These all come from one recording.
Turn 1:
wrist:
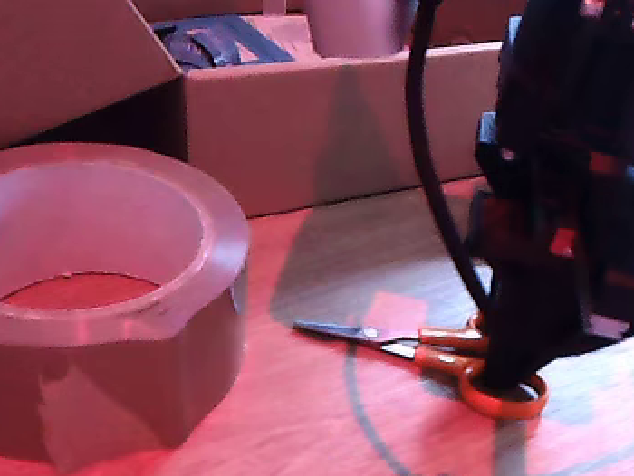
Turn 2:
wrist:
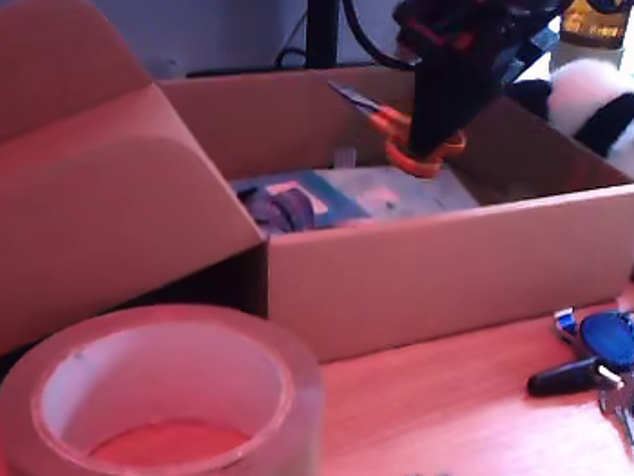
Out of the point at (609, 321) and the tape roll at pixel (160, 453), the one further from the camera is the point at (609, 321).
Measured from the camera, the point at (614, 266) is 41.5 cm away.
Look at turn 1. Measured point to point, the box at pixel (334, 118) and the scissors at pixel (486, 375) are 13.2 cm apart.
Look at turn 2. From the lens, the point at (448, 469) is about 31.5 cm away.
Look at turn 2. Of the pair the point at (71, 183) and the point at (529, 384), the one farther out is the point at (529, 384).
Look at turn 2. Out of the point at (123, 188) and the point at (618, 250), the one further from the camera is the point at (618, 250).
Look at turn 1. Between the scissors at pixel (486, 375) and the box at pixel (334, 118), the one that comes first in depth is the scissors.
